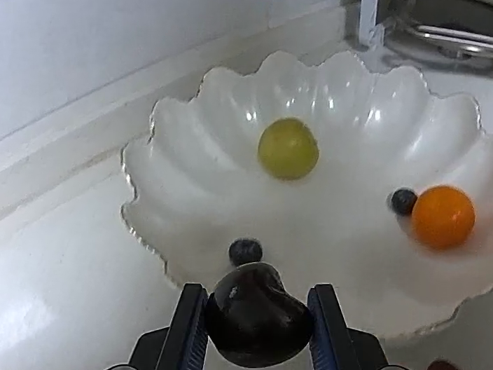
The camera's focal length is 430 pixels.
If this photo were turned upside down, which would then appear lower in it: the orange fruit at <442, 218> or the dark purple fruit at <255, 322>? the orange fruit
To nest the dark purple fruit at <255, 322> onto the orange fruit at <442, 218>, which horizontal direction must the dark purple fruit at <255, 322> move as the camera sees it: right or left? right
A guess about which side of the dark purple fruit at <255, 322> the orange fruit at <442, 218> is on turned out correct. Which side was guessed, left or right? right
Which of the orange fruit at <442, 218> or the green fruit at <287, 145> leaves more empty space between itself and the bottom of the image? the green fruit
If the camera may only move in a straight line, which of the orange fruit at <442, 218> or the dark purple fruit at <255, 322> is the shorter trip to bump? the dark purple fruit
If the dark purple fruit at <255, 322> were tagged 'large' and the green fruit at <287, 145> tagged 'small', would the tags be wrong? yes
